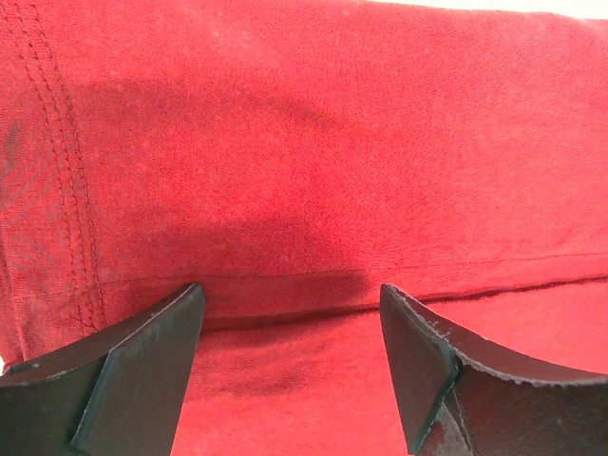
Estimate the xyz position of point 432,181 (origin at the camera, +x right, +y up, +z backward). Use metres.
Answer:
(0.053, 0.021, -0.160)

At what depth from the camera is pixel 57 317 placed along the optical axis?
0.418 ft

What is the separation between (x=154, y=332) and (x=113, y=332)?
1.0cm

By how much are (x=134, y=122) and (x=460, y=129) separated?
128mm

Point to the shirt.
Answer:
(314,142)

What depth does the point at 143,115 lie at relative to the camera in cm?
12.1

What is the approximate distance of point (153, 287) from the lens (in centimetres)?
13.7

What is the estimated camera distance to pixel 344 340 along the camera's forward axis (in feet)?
0.563

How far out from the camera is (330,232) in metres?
0.151

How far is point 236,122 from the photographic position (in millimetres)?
131

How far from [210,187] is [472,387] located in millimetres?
102

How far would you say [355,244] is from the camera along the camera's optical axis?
6.12 inches

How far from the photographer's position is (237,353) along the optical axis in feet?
0.516

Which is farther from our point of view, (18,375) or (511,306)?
(511,306)

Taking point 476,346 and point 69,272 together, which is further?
point 69,272

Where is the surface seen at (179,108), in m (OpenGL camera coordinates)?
(-0.044, 0.041, -0.124)

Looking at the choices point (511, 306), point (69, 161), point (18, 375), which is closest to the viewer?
point (18, 375)

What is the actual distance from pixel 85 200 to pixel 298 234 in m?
0.075
